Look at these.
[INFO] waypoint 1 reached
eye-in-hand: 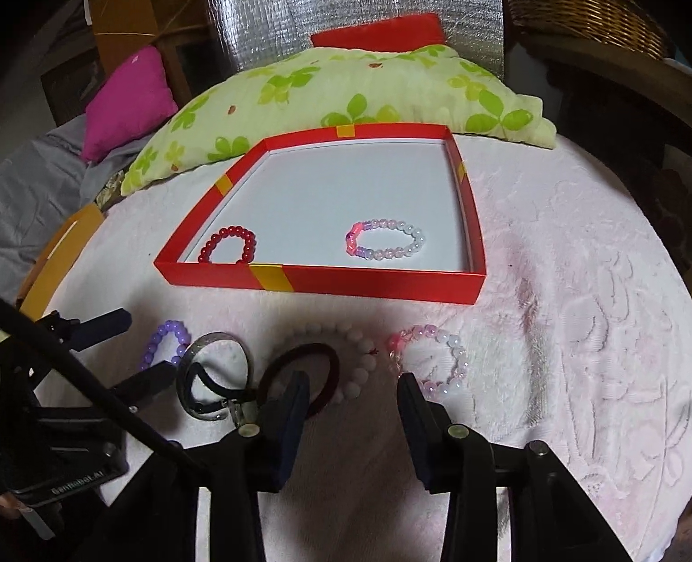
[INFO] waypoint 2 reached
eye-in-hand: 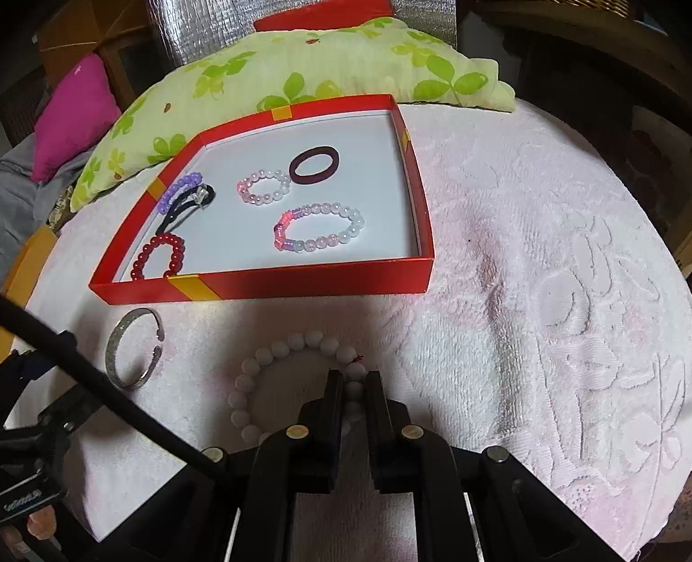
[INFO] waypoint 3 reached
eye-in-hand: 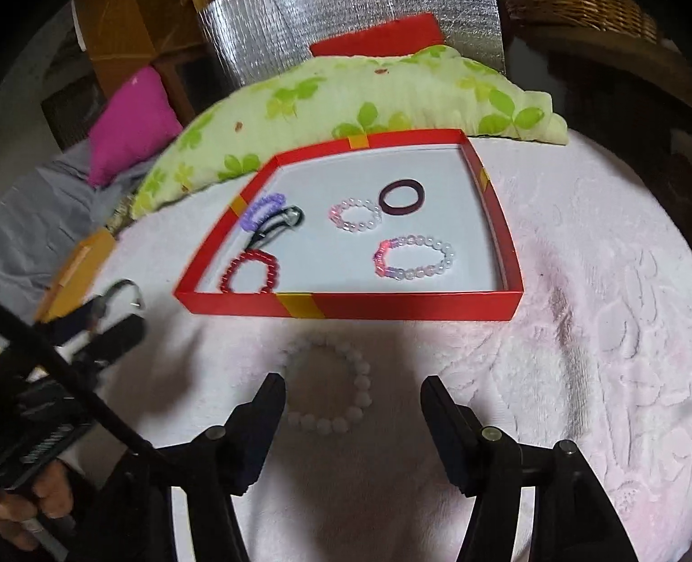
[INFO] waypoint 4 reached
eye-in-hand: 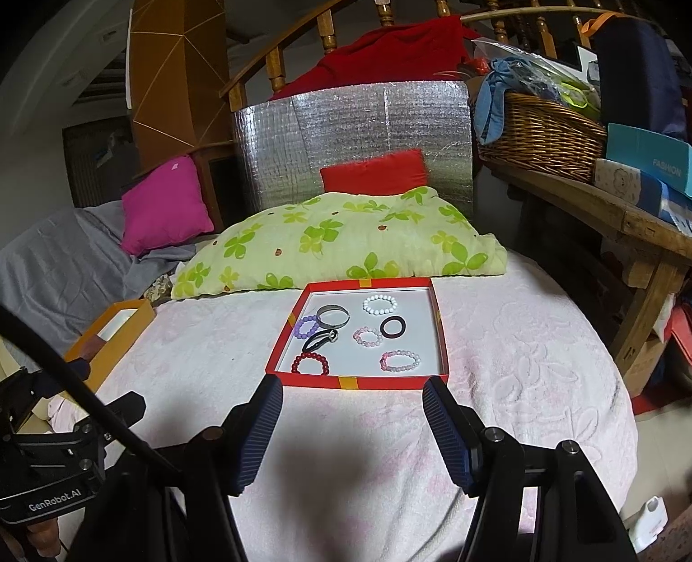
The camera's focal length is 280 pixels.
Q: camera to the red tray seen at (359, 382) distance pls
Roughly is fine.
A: 36 cm.
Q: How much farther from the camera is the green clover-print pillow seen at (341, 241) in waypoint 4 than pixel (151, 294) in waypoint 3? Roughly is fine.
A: 36 cm.
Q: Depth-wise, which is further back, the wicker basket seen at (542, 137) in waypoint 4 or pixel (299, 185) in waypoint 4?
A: Pixel (299, 185) in waypoint 4.
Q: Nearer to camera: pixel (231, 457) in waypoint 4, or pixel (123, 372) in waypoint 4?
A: Pixel (231, 457) in waypoint 4.
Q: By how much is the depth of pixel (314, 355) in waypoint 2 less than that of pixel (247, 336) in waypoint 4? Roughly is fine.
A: 39 cm.
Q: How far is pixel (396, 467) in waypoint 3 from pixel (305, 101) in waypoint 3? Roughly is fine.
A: 48 cm.
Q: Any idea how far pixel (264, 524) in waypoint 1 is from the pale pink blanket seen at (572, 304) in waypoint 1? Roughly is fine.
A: 25 cm.
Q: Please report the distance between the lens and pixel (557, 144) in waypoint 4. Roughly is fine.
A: 51 cm.
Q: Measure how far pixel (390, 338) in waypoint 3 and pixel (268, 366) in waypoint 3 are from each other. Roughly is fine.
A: 8 cm.
